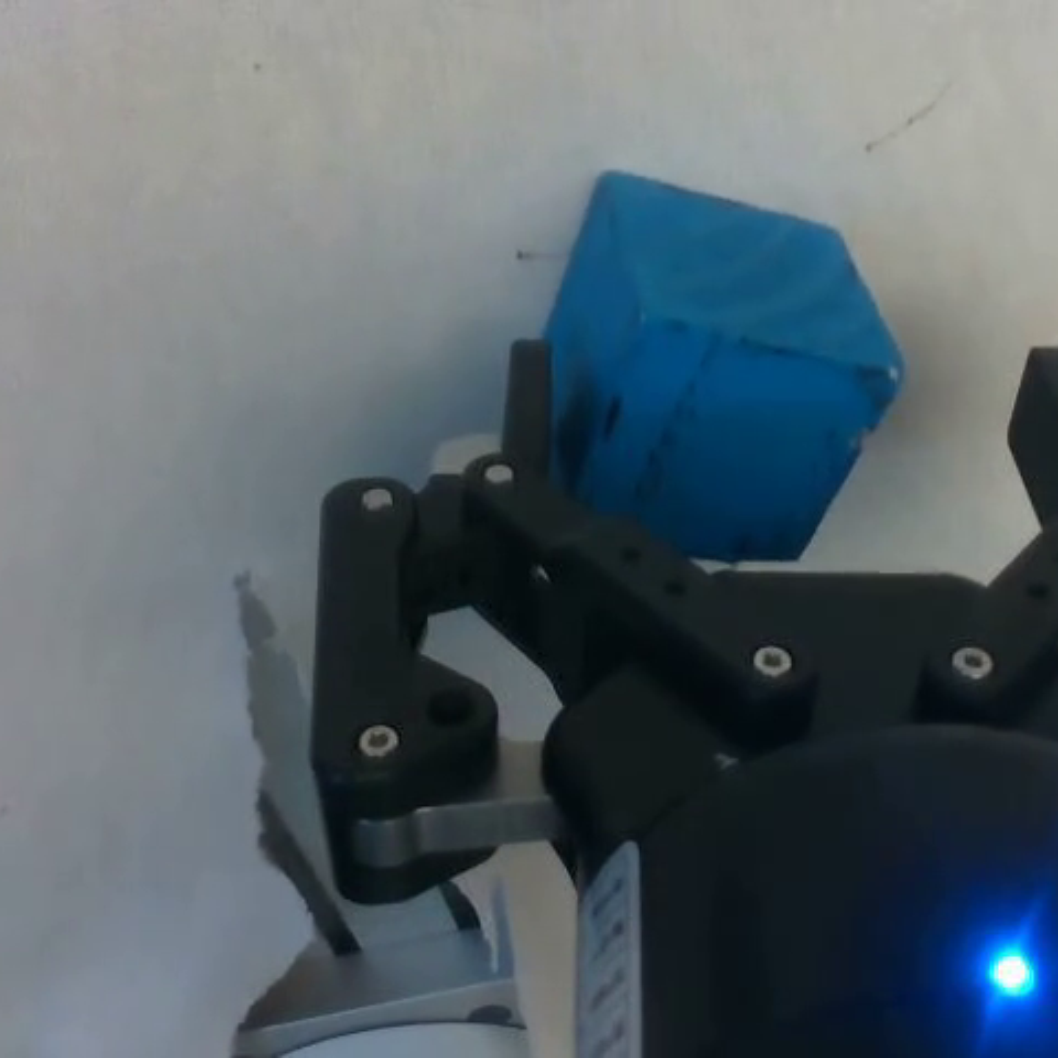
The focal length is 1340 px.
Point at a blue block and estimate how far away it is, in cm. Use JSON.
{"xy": [726, 358], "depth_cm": 21.9}
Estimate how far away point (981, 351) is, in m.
0.287
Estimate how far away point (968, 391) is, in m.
0.294
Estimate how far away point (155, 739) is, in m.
0.341
